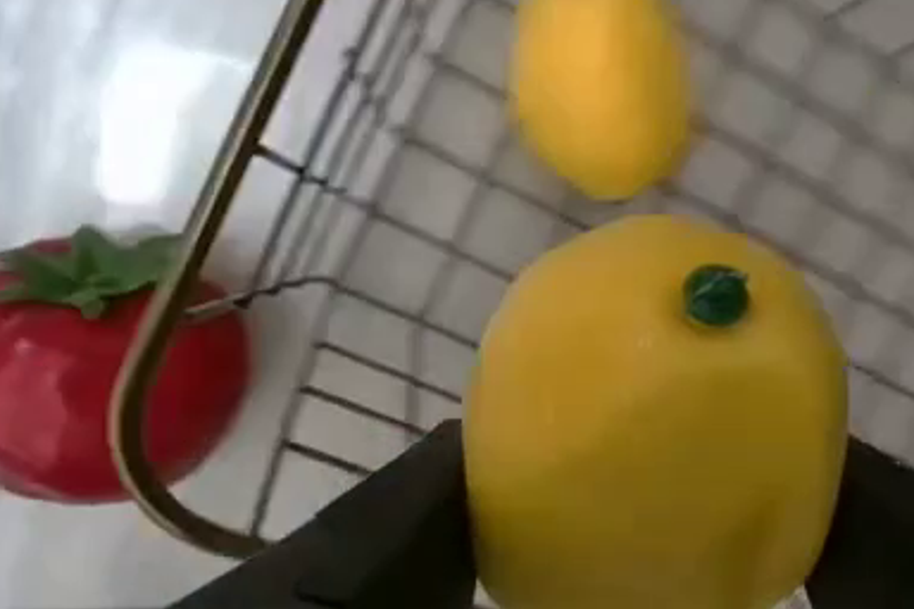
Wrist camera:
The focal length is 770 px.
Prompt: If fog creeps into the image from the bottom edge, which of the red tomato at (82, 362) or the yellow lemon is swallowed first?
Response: the red tomato

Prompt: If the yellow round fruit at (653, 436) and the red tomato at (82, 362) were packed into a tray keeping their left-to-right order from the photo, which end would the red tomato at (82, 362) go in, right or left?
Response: left

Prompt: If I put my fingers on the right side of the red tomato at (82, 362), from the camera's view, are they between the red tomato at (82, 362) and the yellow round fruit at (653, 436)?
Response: yes

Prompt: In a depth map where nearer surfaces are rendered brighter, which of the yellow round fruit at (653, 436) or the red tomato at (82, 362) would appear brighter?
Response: the yellow round fruit

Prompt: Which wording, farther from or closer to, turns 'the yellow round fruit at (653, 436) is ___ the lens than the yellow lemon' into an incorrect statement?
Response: farther from

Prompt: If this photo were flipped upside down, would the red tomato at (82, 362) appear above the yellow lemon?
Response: yes

